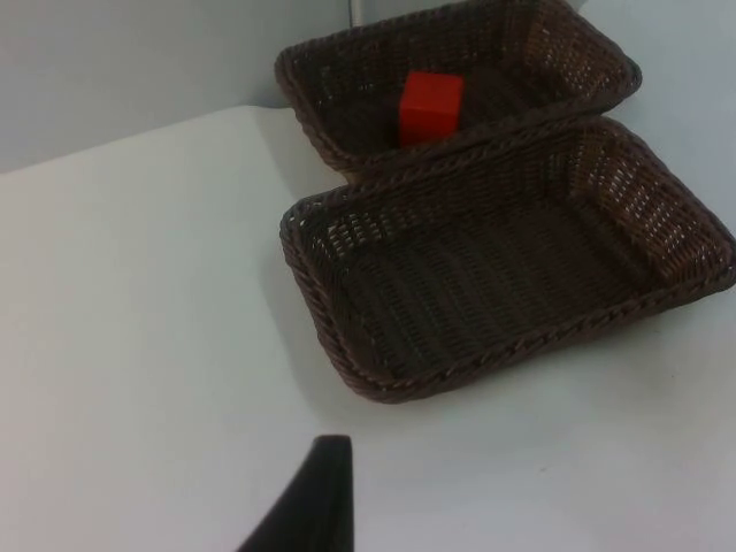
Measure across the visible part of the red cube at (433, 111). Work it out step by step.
True size ≈ 4.9 cm
Edge pixels: (400, 108), (458, 114)
Size in pixels = sqrt((458 - 400)^2 + (114 - 108)^2) = 58 px
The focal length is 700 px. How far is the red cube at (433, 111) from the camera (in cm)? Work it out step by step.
Distance from the camera = focal length * true size / size in pixels = 700 * 4.9 / 58 = 59.1 cm
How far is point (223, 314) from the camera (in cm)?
55.0
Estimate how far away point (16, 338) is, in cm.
54.3
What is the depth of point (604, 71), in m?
0.639
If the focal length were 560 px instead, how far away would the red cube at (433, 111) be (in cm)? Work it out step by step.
Distance from the camera = focal length * true size / size in pixels = 560 * 4.9 / 58 = 47.3 cm
